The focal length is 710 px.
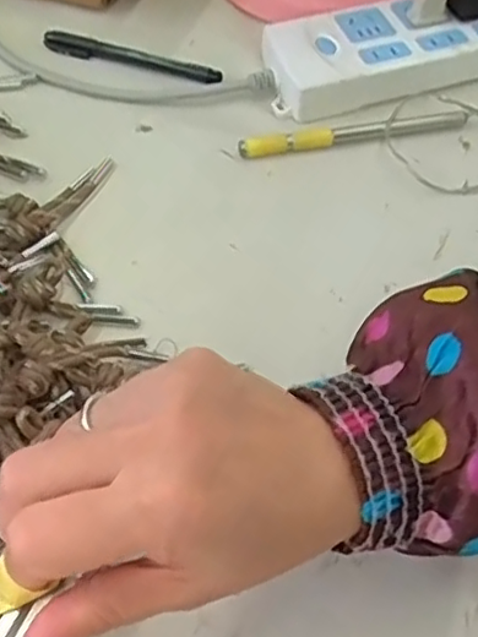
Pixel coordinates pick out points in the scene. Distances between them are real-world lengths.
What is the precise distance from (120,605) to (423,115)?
1.190 feet

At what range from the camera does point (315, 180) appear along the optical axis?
1.450 ft

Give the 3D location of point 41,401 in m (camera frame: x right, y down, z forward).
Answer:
(-0.089, 0.037, 0.326)

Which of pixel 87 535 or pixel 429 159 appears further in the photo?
pixel 429 159

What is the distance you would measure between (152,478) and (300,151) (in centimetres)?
30.7

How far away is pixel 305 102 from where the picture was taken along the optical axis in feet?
1.525

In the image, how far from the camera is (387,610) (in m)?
0.300

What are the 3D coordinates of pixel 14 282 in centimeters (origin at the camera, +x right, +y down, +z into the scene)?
(-12.1, -1.9, 39.1)

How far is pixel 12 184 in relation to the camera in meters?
0.449

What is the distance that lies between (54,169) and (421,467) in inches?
12.62

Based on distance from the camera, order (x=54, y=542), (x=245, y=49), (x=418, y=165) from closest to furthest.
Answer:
(x=54, y=542) → (x=418, y=165) → (x=245, y=49)

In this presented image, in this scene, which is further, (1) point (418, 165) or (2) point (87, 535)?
(1) point (418, 165)

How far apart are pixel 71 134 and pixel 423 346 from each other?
12.34 inches

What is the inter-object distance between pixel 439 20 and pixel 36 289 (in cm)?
32.5

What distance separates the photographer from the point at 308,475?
226 millimetres

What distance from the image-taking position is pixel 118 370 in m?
0.352

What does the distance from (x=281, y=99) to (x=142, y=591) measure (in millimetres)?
355

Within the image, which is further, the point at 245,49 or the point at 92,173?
the point at 245,49

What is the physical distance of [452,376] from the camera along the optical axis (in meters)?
0.248

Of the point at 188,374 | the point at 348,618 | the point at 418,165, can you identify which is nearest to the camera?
the point at 188,374

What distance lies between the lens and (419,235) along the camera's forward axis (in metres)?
0.422

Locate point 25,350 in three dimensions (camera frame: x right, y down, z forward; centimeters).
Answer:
(-10.2, 1.6, 34.5)

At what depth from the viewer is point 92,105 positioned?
488 mm
